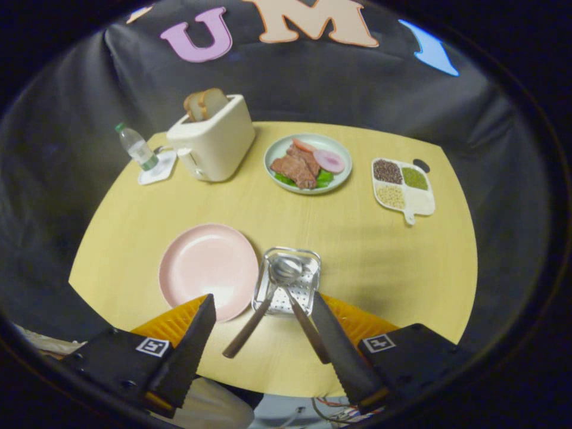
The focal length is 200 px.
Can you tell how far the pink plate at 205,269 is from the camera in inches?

13.4

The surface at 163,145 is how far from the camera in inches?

23.0

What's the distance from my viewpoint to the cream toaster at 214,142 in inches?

13.8

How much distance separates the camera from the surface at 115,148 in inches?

23.8

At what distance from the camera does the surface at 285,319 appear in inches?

11.2

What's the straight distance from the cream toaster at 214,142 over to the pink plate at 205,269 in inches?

11.4

